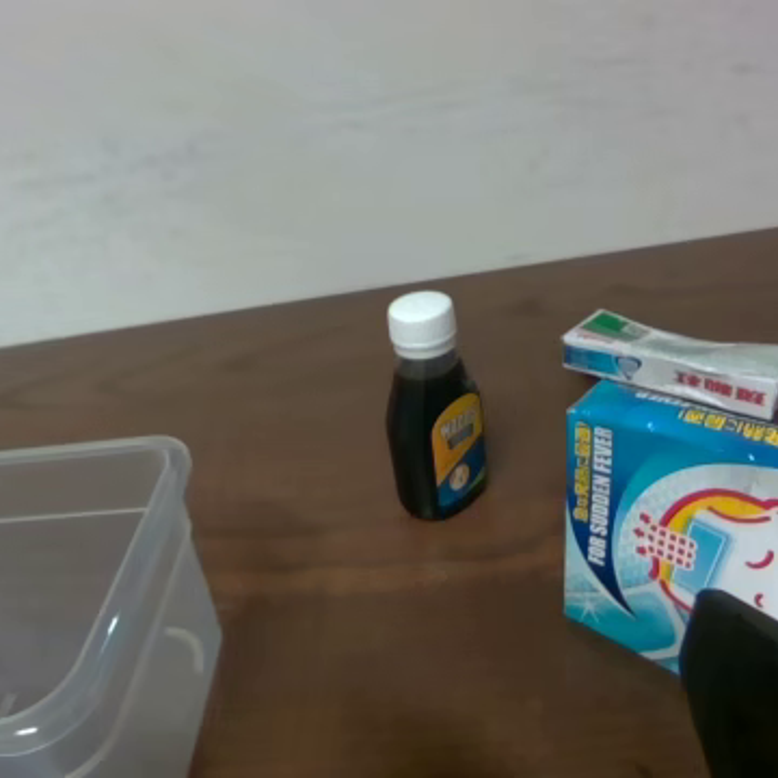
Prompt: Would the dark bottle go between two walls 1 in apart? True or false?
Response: false

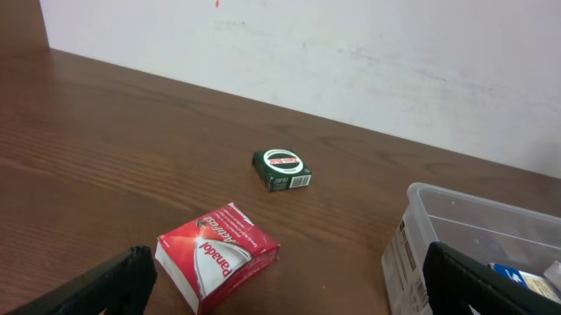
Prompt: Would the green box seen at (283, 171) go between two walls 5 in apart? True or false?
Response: true

